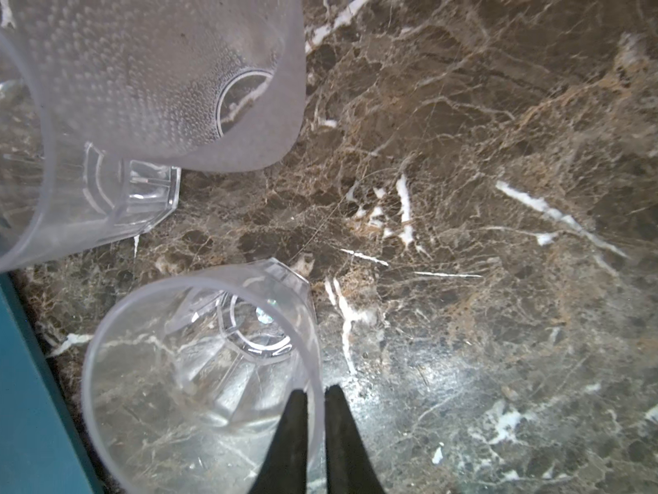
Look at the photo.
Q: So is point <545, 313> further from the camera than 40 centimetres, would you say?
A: no
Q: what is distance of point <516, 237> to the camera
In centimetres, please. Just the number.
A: 16.9
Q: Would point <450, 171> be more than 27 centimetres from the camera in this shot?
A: no
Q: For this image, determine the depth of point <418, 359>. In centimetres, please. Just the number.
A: 18.0
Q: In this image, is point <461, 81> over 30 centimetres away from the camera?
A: no
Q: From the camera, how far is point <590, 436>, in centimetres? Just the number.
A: 18.3
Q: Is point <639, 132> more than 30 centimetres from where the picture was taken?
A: no
